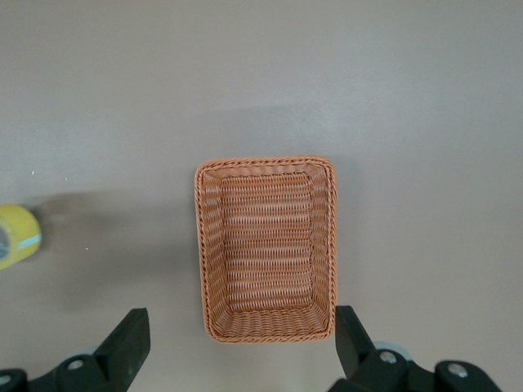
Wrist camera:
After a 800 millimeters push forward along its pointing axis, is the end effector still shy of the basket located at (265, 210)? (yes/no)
No
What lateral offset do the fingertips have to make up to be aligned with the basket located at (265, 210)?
20 millimeters right
